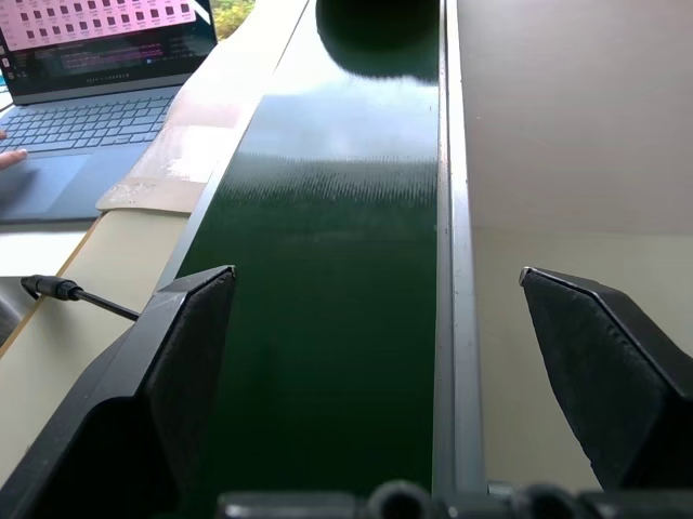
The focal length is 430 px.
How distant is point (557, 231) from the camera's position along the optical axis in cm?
16.8

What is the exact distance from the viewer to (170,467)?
0.209 ft

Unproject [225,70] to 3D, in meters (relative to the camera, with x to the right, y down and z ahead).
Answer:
(-0.082, -0.132, 0.294)

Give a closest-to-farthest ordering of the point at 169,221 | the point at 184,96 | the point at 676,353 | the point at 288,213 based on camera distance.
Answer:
1. the point at 676,353
2. the point at 288,213
3. the point at 169,221
4. the point at 184,96

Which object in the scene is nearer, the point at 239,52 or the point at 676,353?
the point at 676,353

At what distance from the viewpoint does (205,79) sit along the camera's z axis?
0.292 meters

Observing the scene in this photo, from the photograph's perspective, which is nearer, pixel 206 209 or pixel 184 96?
pixel 206 209

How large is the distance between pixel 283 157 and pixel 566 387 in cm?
12.4

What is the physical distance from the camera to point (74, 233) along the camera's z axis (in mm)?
333

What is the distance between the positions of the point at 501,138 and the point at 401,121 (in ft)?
0.216

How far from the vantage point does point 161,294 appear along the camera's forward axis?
0.252 ft

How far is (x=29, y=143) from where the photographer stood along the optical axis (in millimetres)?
443

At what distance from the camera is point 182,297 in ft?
0.248

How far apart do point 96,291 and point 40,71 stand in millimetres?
444

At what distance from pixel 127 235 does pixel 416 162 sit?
0.153 m

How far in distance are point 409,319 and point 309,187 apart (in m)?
0.064

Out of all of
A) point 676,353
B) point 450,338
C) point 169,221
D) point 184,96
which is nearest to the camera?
point 676,353

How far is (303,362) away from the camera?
111mm

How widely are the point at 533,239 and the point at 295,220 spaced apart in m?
0.093

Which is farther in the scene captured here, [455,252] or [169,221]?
[169,221]

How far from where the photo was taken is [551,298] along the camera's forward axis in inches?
3.61

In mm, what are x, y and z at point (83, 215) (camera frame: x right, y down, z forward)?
(-211, -36, 343)

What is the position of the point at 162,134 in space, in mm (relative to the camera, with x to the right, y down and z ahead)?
(-116, -81, 273)
